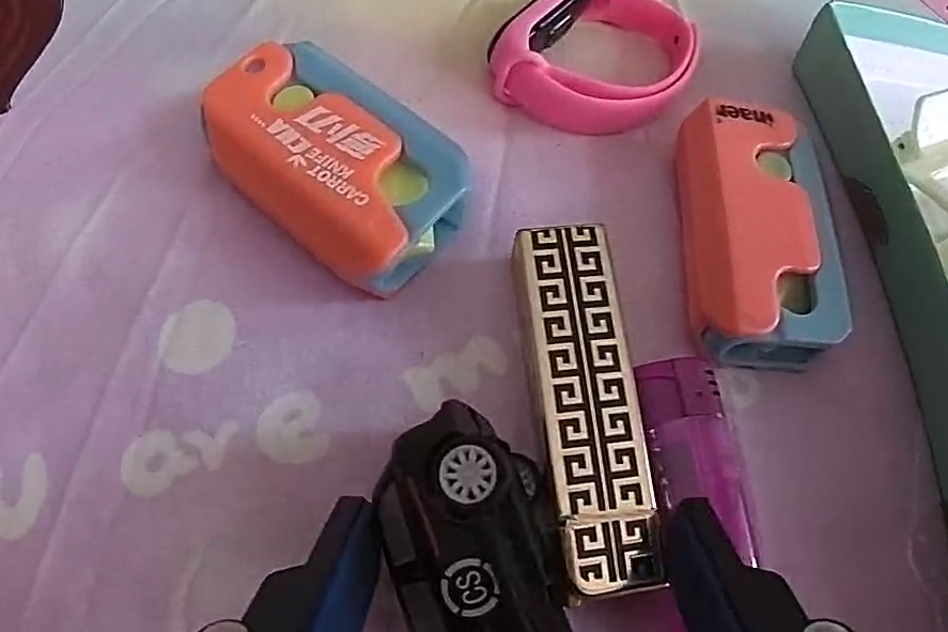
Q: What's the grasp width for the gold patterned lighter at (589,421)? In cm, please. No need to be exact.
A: Just about 2 cm.
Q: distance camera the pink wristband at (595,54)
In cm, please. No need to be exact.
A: Estimated at 19 cm.
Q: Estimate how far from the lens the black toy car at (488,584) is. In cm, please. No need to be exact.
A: 10 cm from the camera.
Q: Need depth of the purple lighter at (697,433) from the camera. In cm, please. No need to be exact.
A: Roughly 14 cm.
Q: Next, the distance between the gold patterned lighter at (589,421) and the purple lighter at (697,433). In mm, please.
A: 25 mm
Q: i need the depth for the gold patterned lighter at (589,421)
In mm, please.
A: Depth: 129 mm.
